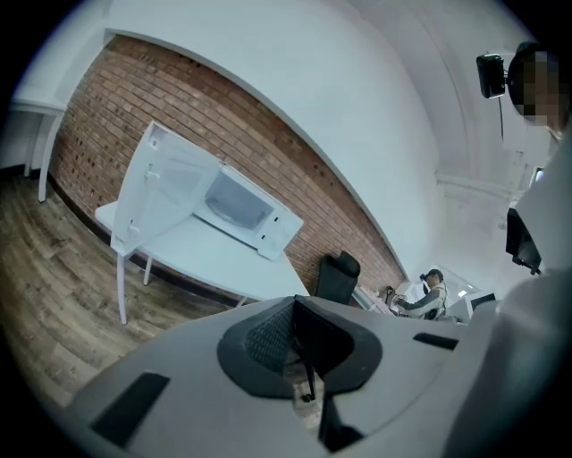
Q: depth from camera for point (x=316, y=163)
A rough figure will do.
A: From where the picture was taken, point (x=316, y=163) is about 94 centimetres away.
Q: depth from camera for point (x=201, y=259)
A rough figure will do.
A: From where the picture was taken, point (x=201, y=259) is about 36 centimetres away.
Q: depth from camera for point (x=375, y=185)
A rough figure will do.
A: From where the picture was taken, point (x=375, y=185) is about 102 centimetres away.
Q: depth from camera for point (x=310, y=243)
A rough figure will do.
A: From where the picture was taken, point (x=310, y=243) is about 120 centimetres away.
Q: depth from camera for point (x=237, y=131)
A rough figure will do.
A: From where the picture was taken, point (x=237, y=131) is about 72 centimetres away.
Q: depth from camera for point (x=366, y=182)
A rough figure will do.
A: From where the picture was taken, point (x=366, y=182) is about 98 centimetres away.
